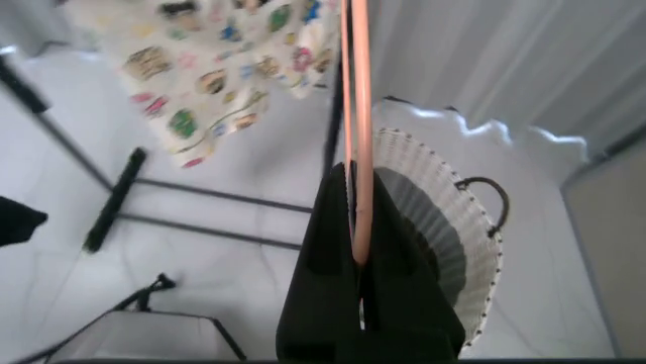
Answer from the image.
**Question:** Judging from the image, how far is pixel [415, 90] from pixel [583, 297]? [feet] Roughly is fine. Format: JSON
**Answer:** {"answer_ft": 3}

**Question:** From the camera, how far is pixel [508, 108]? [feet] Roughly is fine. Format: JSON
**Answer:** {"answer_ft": 4}

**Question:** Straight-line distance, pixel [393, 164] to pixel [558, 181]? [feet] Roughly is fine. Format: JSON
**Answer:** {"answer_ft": 3}

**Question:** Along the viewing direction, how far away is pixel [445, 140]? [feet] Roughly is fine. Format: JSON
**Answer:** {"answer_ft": 5}

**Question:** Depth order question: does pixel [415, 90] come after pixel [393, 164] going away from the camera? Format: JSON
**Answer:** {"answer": true}

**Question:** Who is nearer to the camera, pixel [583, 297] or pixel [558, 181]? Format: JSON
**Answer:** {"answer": "pixel [583, 297]"}

